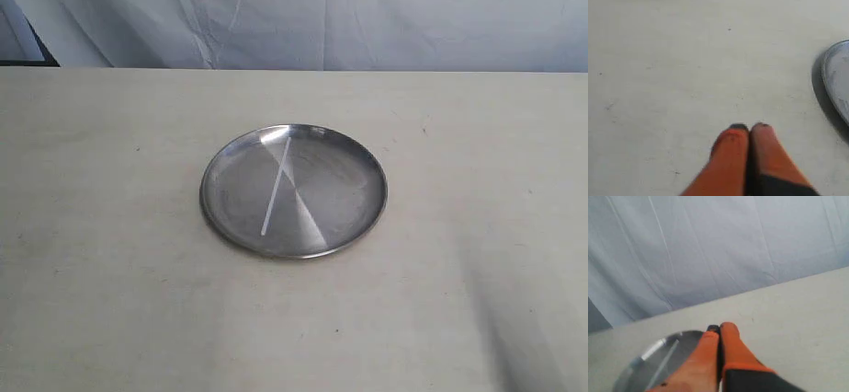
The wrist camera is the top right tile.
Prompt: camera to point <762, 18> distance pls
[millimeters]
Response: 519 millimeters

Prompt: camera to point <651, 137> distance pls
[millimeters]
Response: 324 millimeters

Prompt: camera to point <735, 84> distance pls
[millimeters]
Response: 401 millimeters

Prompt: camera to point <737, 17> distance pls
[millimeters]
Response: 499 millimeters

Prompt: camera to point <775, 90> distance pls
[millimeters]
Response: 413 millimeters

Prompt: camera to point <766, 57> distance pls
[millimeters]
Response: 454 millimeters

